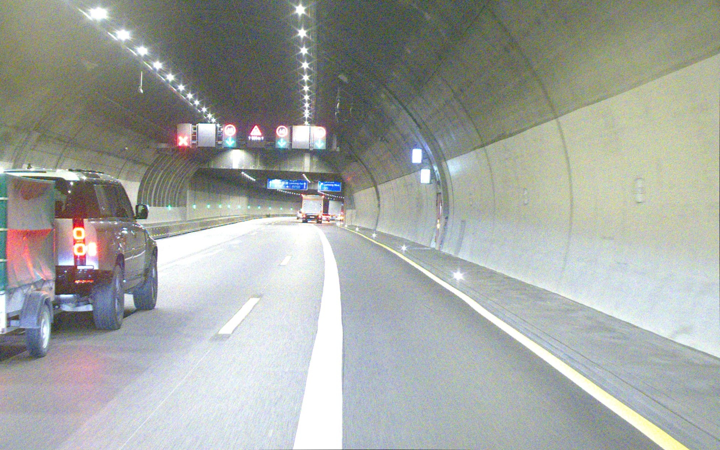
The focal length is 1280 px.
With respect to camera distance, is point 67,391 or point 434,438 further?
point 67,391

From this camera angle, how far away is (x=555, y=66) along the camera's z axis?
20.5 metres

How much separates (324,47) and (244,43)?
8.89 meters

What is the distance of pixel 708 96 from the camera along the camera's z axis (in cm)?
1347

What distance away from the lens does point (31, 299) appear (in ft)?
40.7

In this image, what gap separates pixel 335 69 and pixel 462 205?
12363mm

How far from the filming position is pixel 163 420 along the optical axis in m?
9.02

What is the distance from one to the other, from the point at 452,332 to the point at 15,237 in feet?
19.8

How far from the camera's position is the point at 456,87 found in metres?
32.4

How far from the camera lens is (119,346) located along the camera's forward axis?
13812 millimetres

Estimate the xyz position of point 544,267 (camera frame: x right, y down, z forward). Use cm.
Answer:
(361, 91, 2480)

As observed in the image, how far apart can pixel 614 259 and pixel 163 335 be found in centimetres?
709

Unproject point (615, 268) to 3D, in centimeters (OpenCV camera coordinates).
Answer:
(371, 68, 1846)

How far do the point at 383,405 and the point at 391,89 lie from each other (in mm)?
36646

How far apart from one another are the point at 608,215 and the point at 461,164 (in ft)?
70.5

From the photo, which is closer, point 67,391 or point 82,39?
point 67,391

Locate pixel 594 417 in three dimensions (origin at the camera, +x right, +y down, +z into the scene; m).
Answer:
(1.79, 1.47, 9.69)

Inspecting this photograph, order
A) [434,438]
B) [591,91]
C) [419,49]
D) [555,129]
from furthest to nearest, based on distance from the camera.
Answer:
1. [419,49]
2. [555,129]
3. [591,91]
4. [434,438]

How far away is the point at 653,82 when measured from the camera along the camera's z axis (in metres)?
15.5

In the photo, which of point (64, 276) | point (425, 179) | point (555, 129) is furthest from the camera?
point (425, 179)

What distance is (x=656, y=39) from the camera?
1463 centimetres

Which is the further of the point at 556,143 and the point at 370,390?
the point at 556,143

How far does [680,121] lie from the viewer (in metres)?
14.8
